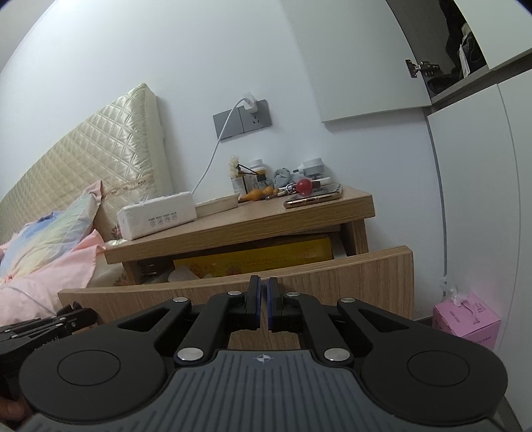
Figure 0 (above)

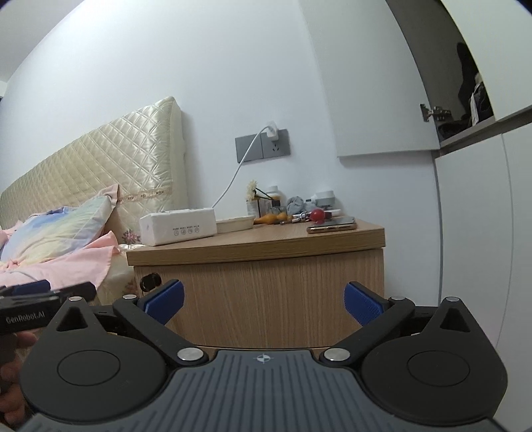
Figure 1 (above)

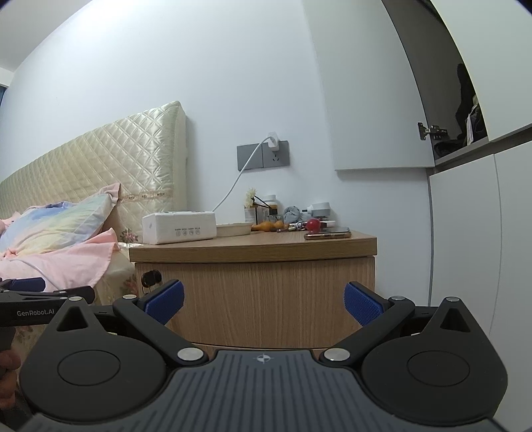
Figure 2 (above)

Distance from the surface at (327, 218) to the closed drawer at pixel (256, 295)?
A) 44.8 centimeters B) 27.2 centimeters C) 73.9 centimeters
A
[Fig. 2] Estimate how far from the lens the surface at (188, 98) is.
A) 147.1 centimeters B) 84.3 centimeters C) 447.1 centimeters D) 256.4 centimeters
B
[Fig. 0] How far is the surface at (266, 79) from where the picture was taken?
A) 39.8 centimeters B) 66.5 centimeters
B
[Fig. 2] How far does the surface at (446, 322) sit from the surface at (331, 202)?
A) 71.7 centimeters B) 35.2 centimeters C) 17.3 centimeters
A
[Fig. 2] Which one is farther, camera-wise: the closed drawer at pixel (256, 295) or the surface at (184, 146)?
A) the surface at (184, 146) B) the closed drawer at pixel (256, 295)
A
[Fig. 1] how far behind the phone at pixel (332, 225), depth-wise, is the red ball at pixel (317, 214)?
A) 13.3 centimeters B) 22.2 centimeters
B
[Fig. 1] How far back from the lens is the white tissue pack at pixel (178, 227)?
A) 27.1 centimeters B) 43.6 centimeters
B
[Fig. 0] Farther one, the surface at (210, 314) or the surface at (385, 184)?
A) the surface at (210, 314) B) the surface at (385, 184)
B
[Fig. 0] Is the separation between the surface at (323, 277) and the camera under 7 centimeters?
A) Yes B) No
B
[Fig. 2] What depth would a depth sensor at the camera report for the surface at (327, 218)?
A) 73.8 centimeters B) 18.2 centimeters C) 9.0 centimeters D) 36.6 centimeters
A
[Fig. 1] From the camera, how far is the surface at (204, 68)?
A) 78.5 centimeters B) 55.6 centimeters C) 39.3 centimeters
A
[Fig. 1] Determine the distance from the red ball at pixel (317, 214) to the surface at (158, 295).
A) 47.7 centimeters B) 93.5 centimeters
A
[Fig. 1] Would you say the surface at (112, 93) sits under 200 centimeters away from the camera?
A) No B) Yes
B
